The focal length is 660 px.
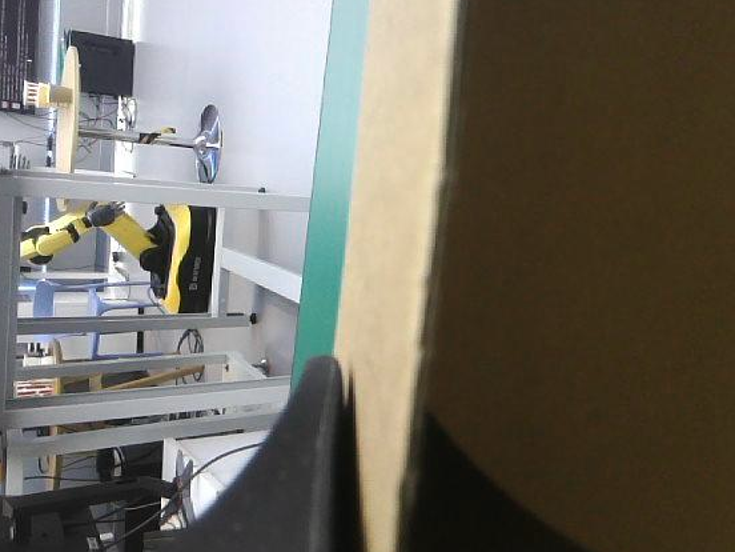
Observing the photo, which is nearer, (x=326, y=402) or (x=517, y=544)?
(x=517, y=544)

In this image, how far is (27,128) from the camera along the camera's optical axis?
4110mm

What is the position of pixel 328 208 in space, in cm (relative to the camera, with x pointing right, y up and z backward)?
(-3.7, 6.3, -61.0)

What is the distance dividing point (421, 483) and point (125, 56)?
15.578ft

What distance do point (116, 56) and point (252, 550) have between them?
4.74 meters

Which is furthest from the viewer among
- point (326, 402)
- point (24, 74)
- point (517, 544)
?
point (24, 74)

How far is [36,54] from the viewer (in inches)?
159.48

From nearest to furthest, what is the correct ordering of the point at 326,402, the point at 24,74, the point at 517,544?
the point at 517,544 < the point at 326,402 < the point at 24,74

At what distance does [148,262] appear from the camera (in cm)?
308.7

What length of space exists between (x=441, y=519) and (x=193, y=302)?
10.237 ft

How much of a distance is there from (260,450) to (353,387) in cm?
2.0

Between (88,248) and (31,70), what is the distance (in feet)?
3.90

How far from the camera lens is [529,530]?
6.9 centimetres

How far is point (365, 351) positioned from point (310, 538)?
0.03 m

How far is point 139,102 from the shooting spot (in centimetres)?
443.5

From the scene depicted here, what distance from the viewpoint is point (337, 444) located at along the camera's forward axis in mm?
91

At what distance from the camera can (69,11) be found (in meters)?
4.12

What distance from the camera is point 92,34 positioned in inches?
163.44

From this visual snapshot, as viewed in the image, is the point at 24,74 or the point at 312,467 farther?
the point at 24,74

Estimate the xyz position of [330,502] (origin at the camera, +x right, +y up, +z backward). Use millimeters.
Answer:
(-4, -25, -76)

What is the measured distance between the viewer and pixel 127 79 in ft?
14.15

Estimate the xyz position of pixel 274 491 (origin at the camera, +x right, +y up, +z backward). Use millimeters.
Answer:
(-11, -24, -77)
